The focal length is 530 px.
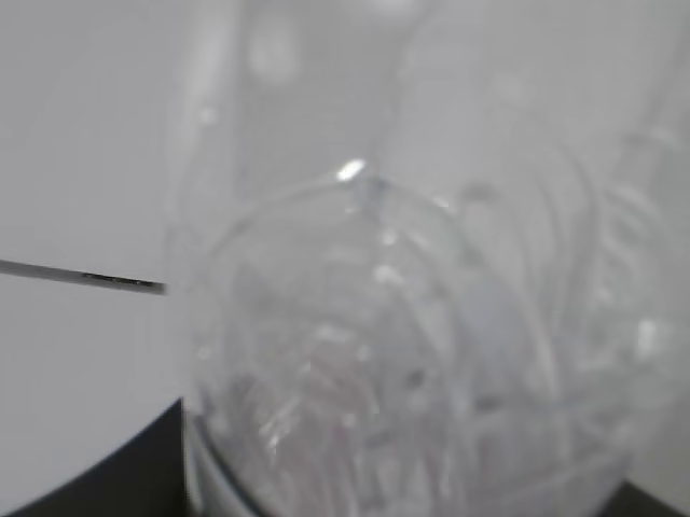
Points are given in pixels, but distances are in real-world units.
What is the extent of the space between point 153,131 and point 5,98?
8.7 cm

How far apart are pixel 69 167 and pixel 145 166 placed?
0.046 metres

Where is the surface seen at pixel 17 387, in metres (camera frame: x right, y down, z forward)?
(-0.217, 0.097, 0.355)

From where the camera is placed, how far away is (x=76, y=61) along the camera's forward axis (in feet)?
1.124

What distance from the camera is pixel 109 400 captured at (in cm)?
37.5

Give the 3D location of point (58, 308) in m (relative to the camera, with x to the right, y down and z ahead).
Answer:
(-0.191, 0.045, 0.357)

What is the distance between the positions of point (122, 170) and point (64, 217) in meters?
0.047

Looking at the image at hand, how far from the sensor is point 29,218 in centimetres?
34.3

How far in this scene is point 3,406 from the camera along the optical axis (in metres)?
0.355

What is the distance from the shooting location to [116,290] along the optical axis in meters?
0.367

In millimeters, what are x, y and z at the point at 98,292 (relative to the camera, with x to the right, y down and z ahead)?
(-167, 35, 362)

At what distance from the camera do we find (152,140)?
35.8 cm

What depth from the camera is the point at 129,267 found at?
0.365m

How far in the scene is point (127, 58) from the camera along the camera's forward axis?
352mm

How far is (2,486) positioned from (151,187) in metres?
0.226

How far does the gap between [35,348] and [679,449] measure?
1.219 ft

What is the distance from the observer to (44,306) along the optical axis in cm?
35.4

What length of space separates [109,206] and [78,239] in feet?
0.096
